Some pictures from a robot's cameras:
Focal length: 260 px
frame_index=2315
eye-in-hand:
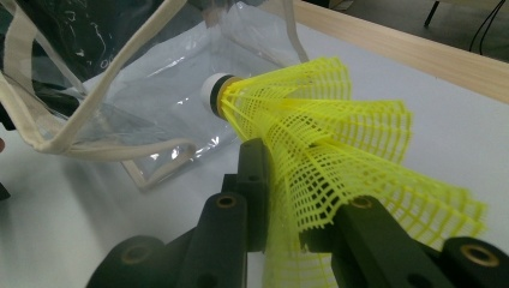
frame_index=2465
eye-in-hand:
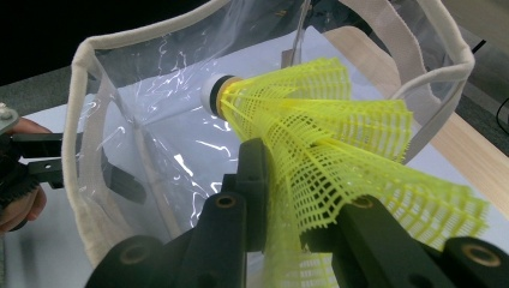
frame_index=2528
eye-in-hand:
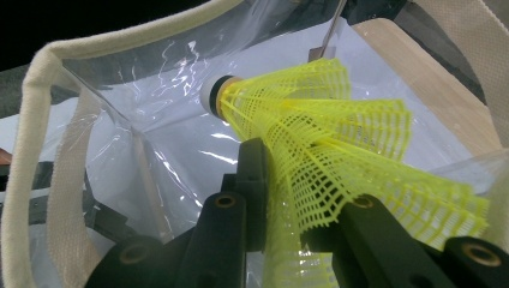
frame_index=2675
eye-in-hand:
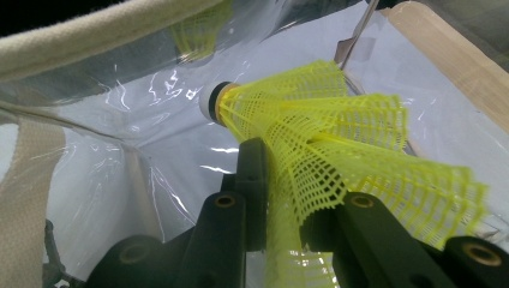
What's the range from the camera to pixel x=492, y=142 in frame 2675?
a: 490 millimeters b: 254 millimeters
b
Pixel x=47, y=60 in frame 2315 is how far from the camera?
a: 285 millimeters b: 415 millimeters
a
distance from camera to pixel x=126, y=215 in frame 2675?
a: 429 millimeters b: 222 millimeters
b
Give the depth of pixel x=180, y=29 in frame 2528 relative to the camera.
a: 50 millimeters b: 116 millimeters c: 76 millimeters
b
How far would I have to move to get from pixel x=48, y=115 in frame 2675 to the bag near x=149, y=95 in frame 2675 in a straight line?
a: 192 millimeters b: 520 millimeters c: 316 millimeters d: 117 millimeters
a
